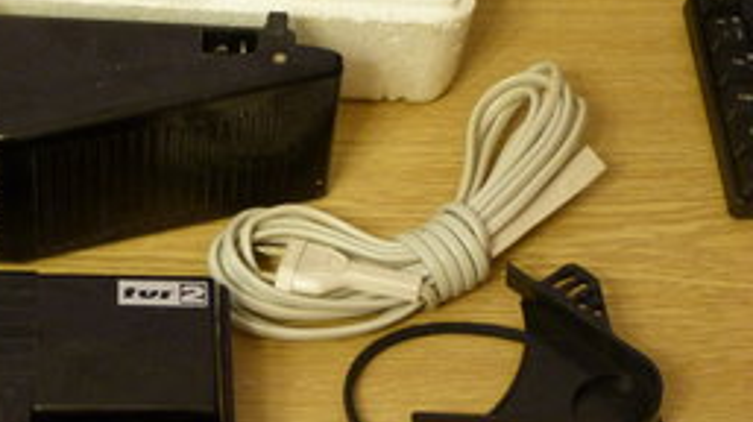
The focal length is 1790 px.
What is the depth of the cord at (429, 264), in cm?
82.7
